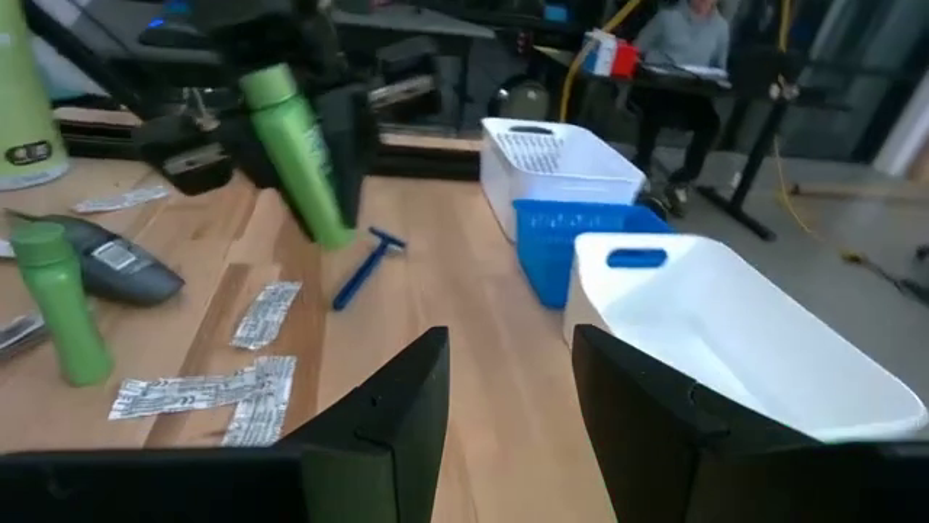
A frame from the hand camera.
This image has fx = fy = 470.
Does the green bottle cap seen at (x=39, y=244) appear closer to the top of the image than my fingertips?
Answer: yes
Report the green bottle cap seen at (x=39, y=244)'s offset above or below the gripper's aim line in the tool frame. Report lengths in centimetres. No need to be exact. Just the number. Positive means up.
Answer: -2
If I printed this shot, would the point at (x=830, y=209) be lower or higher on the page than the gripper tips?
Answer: higher
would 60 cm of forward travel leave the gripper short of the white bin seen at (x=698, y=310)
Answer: no
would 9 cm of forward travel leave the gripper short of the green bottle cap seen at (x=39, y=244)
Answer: yes
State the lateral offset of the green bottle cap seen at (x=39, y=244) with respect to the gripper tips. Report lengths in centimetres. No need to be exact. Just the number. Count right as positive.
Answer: -24
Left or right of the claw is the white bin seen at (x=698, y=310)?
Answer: right
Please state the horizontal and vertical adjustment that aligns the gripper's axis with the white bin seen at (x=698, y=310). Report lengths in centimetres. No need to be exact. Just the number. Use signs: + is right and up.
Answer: [19, -13]
